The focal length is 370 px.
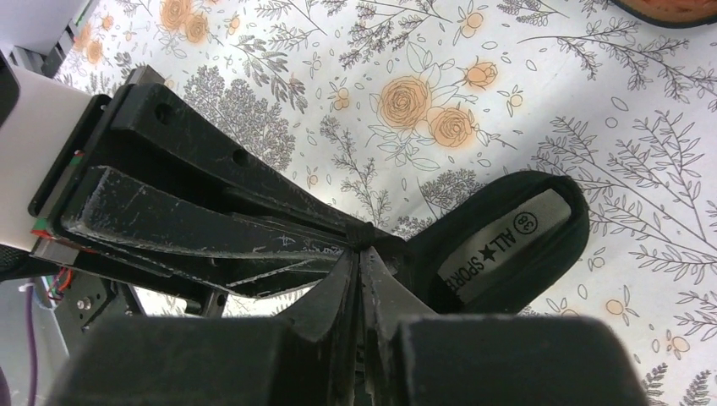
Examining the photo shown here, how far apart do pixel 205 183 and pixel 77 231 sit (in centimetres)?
4.9

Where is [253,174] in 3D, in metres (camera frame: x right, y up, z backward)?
(-0.044, 0.013, -0.148)

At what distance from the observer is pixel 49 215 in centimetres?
11.4

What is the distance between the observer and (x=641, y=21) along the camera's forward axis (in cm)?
20.8

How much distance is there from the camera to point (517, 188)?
180 mm

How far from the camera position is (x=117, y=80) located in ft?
1.356

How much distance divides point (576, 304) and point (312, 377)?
8.59 inches

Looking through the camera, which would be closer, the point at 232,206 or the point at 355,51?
the point at 232,206

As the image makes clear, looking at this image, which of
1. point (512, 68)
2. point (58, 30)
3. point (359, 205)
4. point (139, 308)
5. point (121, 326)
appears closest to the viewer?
point (121, 326)

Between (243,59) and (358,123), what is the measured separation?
0.139 m

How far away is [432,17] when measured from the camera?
0.853 ft

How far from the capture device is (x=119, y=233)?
11.4 centimetres

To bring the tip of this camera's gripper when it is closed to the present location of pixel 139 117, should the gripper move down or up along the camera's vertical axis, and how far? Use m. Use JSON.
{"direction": "up", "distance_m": 0.049}

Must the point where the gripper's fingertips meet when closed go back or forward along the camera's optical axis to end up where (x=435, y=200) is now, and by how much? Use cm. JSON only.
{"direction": "forward", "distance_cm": 10.6}

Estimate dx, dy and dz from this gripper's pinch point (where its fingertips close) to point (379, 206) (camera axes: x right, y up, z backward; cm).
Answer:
(1.4, 1.9, -12.3)

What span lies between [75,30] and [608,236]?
2.085ft

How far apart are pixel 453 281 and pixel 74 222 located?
7.58 inches

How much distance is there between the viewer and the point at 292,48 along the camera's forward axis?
1.020ft

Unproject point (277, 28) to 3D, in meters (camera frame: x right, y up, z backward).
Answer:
(-0.074, 0.156, -0.318)

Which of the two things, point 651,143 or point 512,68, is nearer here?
point 651,143

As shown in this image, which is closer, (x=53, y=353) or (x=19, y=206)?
(x=19, y=206)

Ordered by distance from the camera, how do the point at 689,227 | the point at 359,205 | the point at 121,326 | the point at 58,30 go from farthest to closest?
the point at 58,30 > the point at 359,205 > the point at 689,227 > the point at 121,326

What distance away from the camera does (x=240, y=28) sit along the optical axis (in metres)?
0.337

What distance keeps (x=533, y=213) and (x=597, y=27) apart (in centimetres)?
11.9

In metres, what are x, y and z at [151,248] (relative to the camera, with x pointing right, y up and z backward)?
(-0.070, -0.014, -0.122)

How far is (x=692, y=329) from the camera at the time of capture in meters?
0.194

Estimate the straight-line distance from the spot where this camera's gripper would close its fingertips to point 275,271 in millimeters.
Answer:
41
